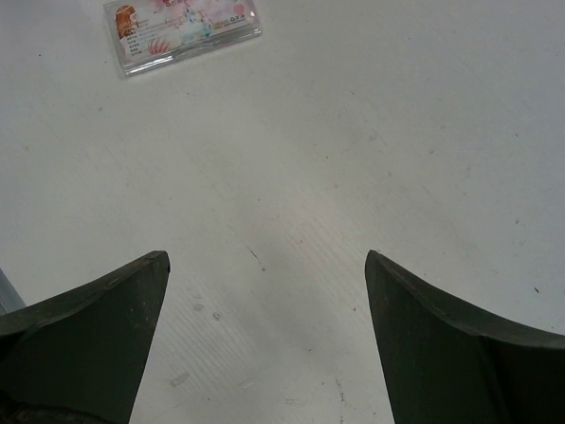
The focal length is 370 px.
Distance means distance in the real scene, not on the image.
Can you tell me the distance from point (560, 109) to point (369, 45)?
0.160m

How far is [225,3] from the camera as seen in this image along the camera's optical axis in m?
0.301

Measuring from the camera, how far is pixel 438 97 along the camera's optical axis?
0.974ft

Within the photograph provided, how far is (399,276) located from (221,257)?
0.183 metres

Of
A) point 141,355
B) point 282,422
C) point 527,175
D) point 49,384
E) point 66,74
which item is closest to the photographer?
point 49,384

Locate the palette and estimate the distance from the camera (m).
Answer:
(182, 27), 0.298 m

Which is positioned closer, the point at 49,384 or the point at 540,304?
the point at 49,384

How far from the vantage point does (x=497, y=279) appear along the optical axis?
0.271 meters

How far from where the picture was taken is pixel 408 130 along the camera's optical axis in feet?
0.960

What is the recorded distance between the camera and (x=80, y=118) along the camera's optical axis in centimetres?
29.9

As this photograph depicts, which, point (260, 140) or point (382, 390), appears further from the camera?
point (260, 140)

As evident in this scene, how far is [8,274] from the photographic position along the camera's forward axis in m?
0.279

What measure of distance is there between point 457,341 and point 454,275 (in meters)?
0.221

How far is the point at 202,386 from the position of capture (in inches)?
10.31

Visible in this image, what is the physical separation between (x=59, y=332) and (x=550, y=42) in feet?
1.265

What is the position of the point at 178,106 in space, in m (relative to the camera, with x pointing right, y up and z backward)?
(-0.084, 0.085, -0.300)

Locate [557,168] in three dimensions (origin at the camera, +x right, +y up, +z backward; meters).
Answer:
(0.213, 0.034, -0.285)

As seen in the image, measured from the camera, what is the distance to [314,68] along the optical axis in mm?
303
